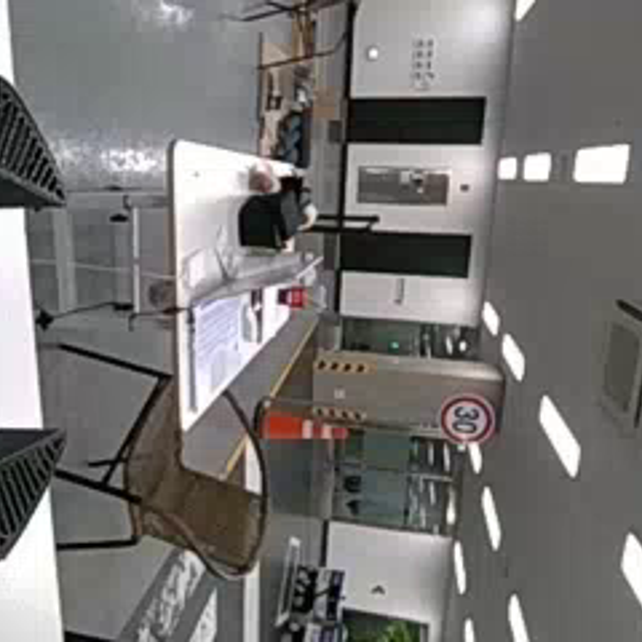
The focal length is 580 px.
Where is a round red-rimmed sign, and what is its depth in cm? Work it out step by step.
Pixel: (466, 410)
Opposite edges: (440, 418), (493, 418)
Apparent size = 493 - 440 = 53 px
True size ≈ 44.6 cm
Distance = focal length · true size / apparent size = 580 · 44.6 / 53 = 488.1 cm
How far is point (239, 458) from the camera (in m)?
4.71
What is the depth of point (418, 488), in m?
9.80
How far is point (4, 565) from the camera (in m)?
0.57
